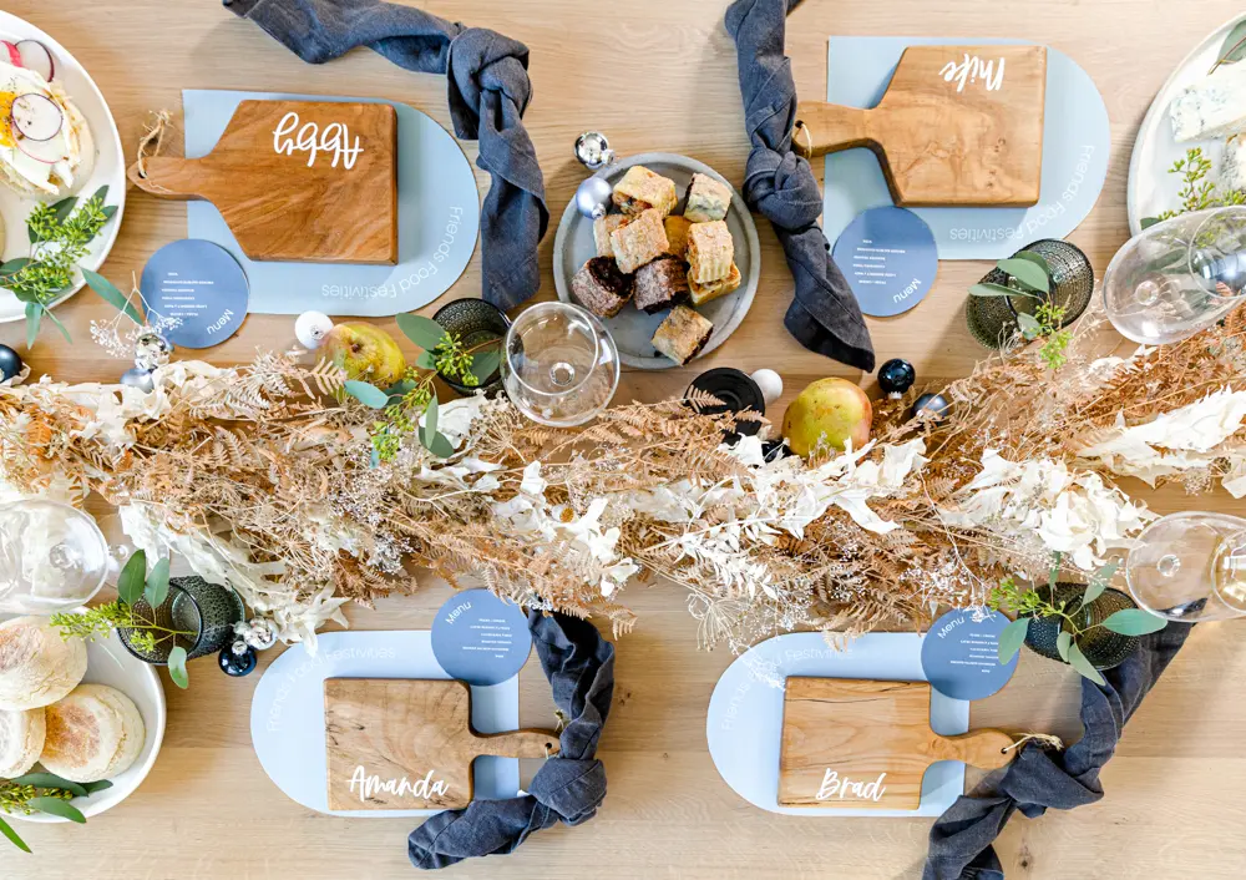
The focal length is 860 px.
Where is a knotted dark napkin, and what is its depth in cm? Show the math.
Position in the image: (1049, 768)
Endpoints: (922, 878), (1191, 626)
Span in the image = sqrt((1191 - 922)^2 + (878 - 626)^2) = 369 px
True span: about 34.9 cm
Depth = focal length * true span / span in the image = 860 * 34.9 / 369 = 81.3 cm
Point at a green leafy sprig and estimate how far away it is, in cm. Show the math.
Position in the image: (1067, 616)
Endpoints: (987, 603), (1166, 625)
Span in the image = sqrt((1166 - 987)^2 + (625 - 603)^2) = 180 px
True span: about 14.6 cm
Depth = focal length * true span / span in the image = 860 * 14.6 / 180 = 69.8 cm
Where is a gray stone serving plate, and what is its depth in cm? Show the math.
Position in the image: (631, 315)
Endpoints: (558, 233), (755, 291)
Span in the image = sqrt((755 - 558)^2 + (291 - 233)^2) = 205 px
True span: about 18.9 cm
Depth = focal length * true span / span in the image = 860 * 18.9 / 205 = 79.3 cm
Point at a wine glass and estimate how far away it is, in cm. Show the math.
Position in the image: (560, 364)
Endpoints: (537, 304), (581, 424)
Span in the image = sqrt((581 - 537)^2 + (424 - 304)^2) = 128 px
True span: about 10.5 cm
Depth = focal length * true span / span in the image = 860 * 10.5 / 128 = 70.5 cm
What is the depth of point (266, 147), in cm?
78.0
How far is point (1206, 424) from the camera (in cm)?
64.3
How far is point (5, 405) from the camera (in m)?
0.714
